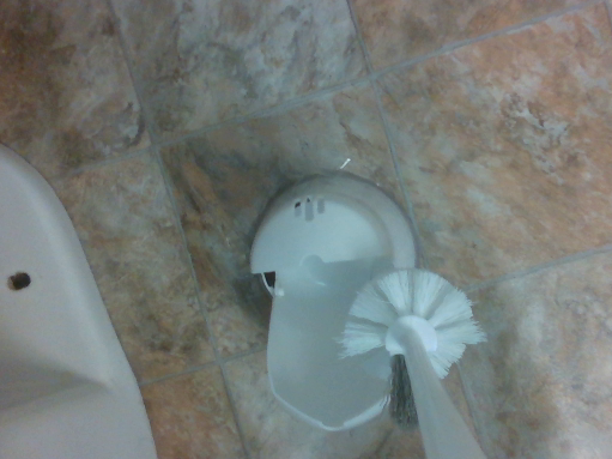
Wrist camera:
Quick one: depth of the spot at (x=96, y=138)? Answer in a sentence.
The estimated depth of the spot at (x=96, y=138) from the camera is 0.641 m.
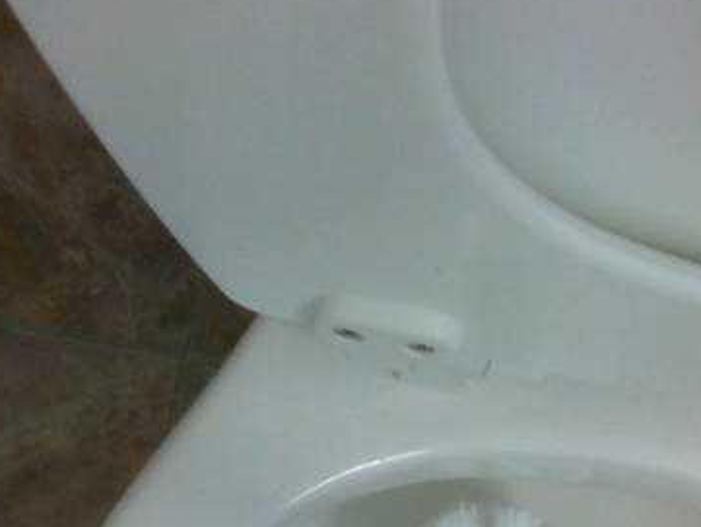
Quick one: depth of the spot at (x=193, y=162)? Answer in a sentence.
The estimated depth of the spot at (x=193, y=162) from the camera is 0.228 m.
